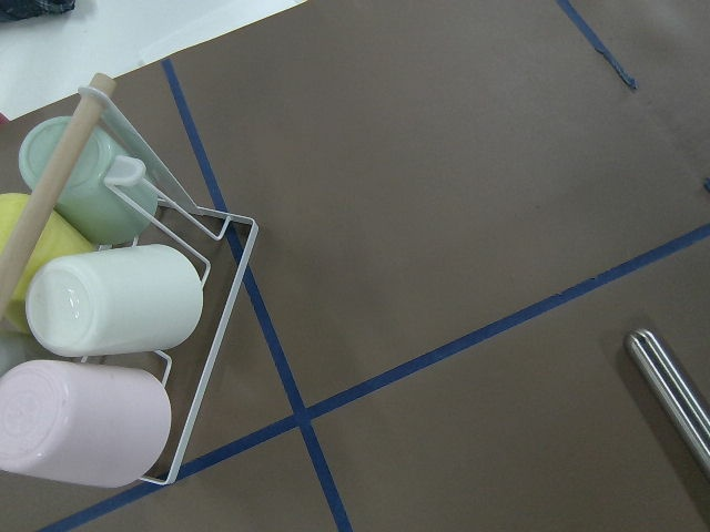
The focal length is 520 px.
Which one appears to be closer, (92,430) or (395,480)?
(92,430)

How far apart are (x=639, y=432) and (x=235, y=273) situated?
350 millimetres

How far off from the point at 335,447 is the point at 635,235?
308mm

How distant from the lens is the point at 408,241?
45.5 cm

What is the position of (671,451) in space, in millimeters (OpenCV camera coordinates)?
(236, 136, 383)

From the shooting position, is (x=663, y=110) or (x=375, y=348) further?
(x=663, y=110)

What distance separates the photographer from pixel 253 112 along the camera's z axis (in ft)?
1.69

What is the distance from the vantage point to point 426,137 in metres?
0.49

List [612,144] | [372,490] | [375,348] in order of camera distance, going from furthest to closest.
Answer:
[612,144] > [375,348] > [372,490]

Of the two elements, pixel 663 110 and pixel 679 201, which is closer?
pixel 679 201

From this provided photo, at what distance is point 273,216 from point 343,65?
0.583ft

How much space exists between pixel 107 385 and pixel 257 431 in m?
0.15

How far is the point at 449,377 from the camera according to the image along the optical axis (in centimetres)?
41.4

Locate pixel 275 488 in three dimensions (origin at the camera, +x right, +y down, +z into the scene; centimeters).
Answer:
(-6.1, 16.9, 39.7)

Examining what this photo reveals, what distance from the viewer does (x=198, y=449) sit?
41.1cm

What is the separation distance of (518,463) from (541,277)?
15.1 cm

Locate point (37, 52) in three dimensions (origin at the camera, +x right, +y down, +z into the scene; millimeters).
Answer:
(-452, -307, 728)

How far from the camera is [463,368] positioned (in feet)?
1.36

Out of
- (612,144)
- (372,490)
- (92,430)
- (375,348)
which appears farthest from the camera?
(612,144)

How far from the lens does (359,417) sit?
0.41 metres

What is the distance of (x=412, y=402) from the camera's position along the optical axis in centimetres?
40.9

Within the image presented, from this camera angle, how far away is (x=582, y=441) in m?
0.39

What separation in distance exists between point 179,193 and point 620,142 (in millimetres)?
397
